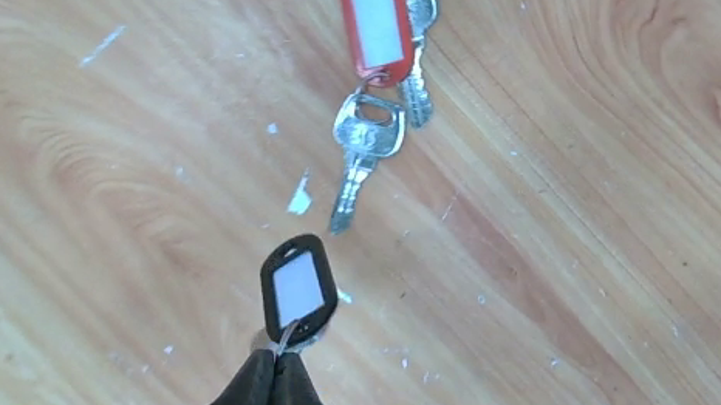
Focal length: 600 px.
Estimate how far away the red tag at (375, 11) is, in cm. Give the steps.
Actual size ≈ 2.1 cm
Endpoints: (343, 17), (404, 7)
Size in the image = √((404 - 343)² + (17 - 7)²) = 62 px
Distance from the camera = focal length × actual size / size in the image = 600 × 2.1 / 62 = 20.3 cm
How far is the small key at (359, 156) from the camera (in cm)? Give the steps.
Actual size ≈ 5.3 cm
Endpoints: (334, 234), (379, 99)
Size in the image = √((379 - 334)² + (234 - 99)²) = 142 px
Distance from the camera = focal length × actual size / size in the image = 600 × 5.3 / 142 = 22.4 cm
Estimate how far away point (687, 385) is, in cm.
23.6
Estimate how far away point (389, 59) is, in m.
0.209
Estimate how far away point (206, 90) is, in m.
0.225
